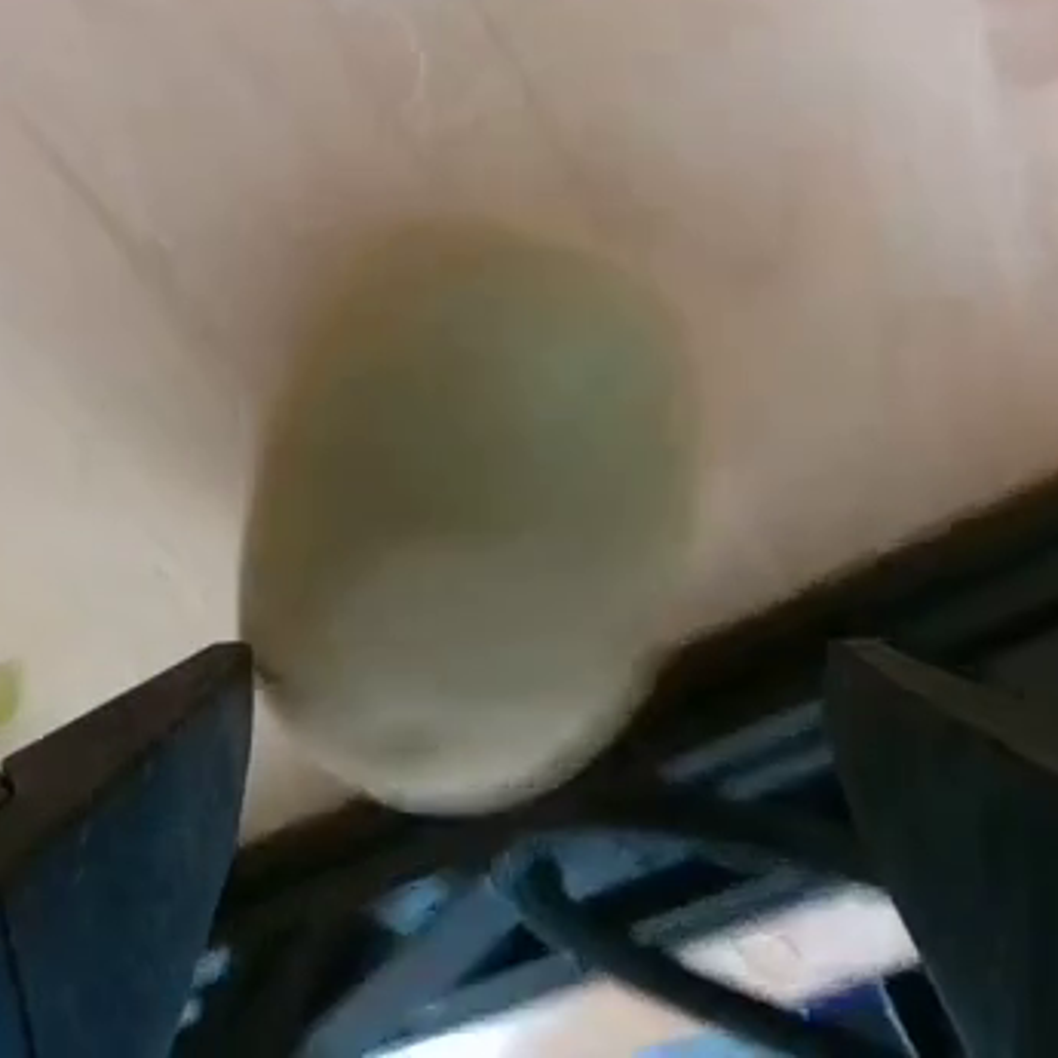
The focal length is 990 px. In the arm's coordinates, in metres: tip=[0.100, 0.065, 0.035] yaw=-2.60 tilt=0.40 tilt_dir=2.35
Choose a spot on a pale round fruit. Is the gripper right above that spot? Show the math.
Pale round fruit: pixel (473, 501)
Spot straight below the gripper: (526, 627)
Error right in the image ≈ -0.006 m
Error up in the image ≈ 0.012 m
Image right, in the arm's axes = (cos(yaw), sin(yaw)) = (cos(-2.60), sin(-2.60)) = (-0.857, -0.516)
Image up, in the arm's axes = (-sin(yaw), cos(yaw)) = (0.516, -0.857)
Move = error right × image right + error up × image up = -0.006 × (-0.857, -0.516) + 0.012 × (0.516, -0.857) = (0.011, -0.007) m
Target = tip + move = (0.100, 0.065) + (0.011, -0.007) = (0.111, 0.058) m
Length of the move = √(0.011² + (-0.007)²) = 0.013 m
Lined up (within 0.02 m)? 0.013 < 0.02, so yes
